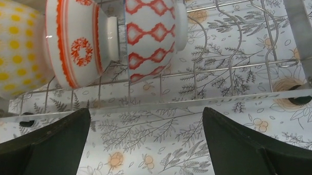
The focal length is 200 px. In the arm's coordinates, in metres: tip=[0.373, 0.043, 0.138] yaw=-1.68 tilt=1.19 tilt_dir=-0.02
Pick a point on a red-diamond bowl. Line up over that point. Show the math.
Red-diamond bowl: at (150, 23)
Where the gripper would land: (169, 129)
Offset right in the image: about 0.007 m (measured in the arm's xy plane; from this camera angle, the point appears left of the landing spot)
Offset up in the image: about 0.069 m
Image right, in the arm's axes = (cos(yaw), sin(yaw)) = (cos(-1.68), sin(-1.68)) = (-0.109, -0.994)
Image up, in the arm's axes = (-sin(yaw), cos(yaw)) = (0.994, -0.109)
Move = offset right * image right + offset up * image up = 0.007 * (-0.109, -0.994) + 0.069 * (0.994, -0.109) = (0.068, -0.014) m
Target = tip + move = (0.373, 0.043) + (0.068, -0.014) = (0.441, 0.029) m
Distance to move = sqrt(0.068^2 + (-0.014)^2) = 0.069 m
Lined up already (within 0.02 m)? 0.069 >= 0.02, so no
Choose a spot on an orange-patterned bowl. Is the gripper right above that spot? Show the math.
Orange-patterned bowl: at (76, 38)
Where the gripper would land: (169, 129)
Offset right in the image: about -0.064 m
Offset up in the image: about 0.069 m
Image right, in the arm's axes = (cos(yaw), sin(yaw)) = (cos(-1.68), sin(-1.68)) = (-0.109, -0.994)
Image up, in the arm's axes = (-sin(yaw), cos(yaw)) = (0.994, -0.109)
Move = offset right * image right + offset up * image up = -0.064 * (-0.109, -0.994) + 0.069 * (0.994, -0.109) = (0.076, 0.056) m
Target = tip + move = (0.373, 0.043) + (0.076, 0.056) = (0.449, 0.099) m
Distance to move = sqrt(0.076^2 + 0.056^2) = 0.094 m
Lined up (within 0.02 m)? 0.094 >= 0.02, so no
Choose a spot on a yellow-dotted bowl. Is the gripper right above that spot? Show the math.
Yellow-dotted bowl: at (9, 49)
Where the gripper would land: (169, 129)
Offset right in the image: about -0.134 m
Offset up in the image: about 0.066 m
Image right, in the arm's axes = (cos(yaw), sin(yaw)) = (cos(-1.68), sin(-1.68)) = (-0.109, -0.994)
Image up, in the arm's axes = (-sin(yaw), cos(yaw)) = (0.994, -0.109)
Move = offset right * image right + offset up * image up = -0.134 * (-0.109, -0.994) + 0.066 * (0.994, -0.109) = (0.080, 0.126) m
Target = tip + move = (0.373, 0.043) + (0.080, 0.126) = (0.453, 0.169) m
Distance to move = sqrt(0.080^2 + 0.126^2) = 0.149 m
Lined up (within 0.02 m)? 0.149 >= 0.02, so no
